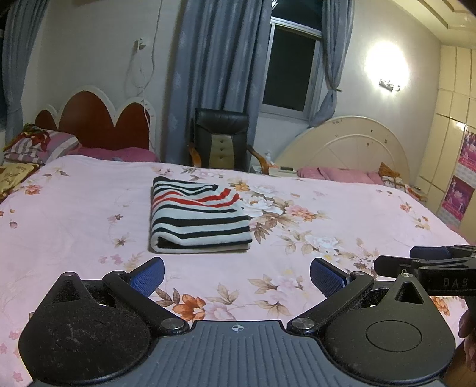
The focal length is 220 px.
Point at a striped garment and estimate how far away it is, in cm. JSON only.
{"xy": [194, 216], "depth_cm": 49.2}
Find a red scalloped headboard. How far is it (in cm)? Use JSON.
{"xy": [86, 118], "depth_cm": 157.1}
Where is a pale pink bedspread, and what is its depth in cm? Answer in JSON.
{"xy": [80, 215], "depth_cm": 46.8}
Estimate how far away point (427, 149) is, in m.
2.253
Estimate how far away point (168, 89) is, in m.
1.677
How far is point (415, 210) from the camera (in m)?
0.826
